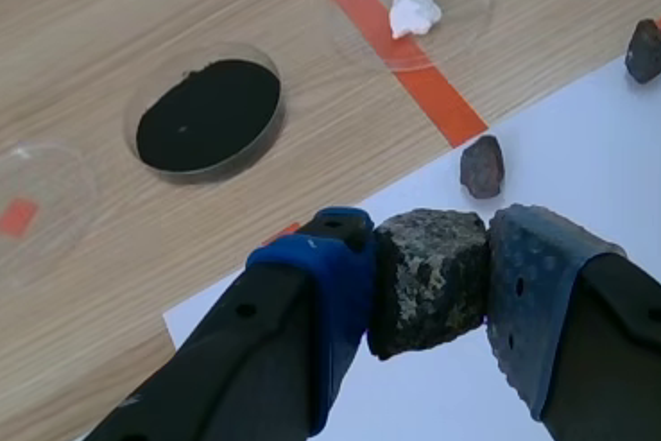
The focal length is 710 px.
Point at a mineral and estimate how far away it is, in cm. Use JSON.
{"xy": [430, 291], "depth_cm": 14.0}
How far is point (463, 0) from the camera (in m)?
0.389
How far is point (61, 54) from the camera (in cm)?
43.7
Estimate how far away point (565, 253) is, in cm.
11.6
